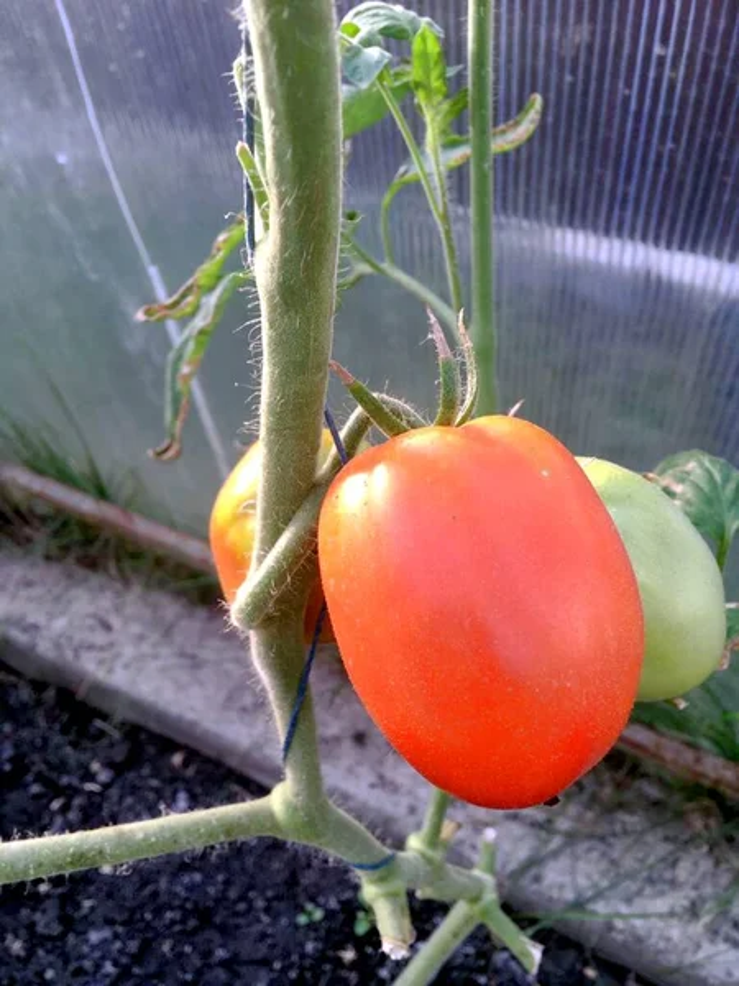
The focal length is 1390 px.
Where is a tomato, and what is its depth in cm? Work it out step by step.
Location: (483, 607)
Edges: (417, 429), (552, 794)
Size in the image = √((552 - 417)² + (794 - 429)²) = 389 px
Real size ≈ 6.9 cm
Depth = focal length · real size / size in the image = 1390 · 6.9 / 389 = 24.7 cm
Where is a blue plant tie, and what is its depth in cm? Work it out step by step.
Location: (319, 622)
Edges: (283, 760), (332, 414)
Size in the image = √((332 - 283)² + (760 - 414)²) = 349 px
Real size ≈ 8.2 cm
Depth = focal length · real size / size in the image = 1390 · 8.2 / 349 = 32.7 cm
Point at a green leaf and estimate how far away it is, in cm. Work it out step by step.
Location: (191, 362)
Edges: (156, 457), (227, 275)
Size in the image = √((227 - 156)² + (457 - 275)²) = 195 px
Real size ≈ 5.5 cm
Depth = focal length · real size / size in the image = 1390 · 5.5 / 195 = 39.2 cm
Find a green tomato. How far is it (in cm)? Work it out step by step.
Location: (665, 582)
Edges: (629, 470), (698, 684)
Size in the image = √((698 - 629)² + (684 - 470)²) = 225 px
Real size ≈ 4.9 cm
Depth = focal length · real size / size in the image = 1390 · 4.9 / 225 = 30.3 cm
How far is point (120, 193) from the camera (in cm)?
52.5
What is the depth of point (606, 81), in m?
0.395
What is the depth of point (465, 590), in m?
0.242
